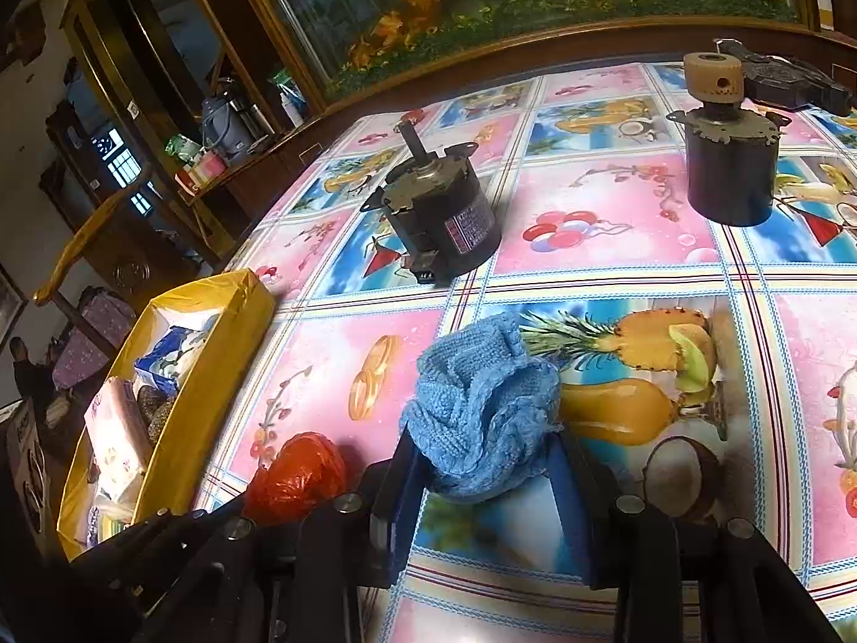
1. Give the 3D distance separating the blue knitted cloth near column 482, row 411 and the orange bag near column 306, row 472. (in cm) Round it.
My estimate is 9 cm.
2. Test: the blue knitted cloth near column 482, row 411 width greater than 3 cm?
yes
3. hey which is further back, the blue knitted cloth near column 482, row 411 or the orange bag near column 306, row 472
The orange bag is more distant.
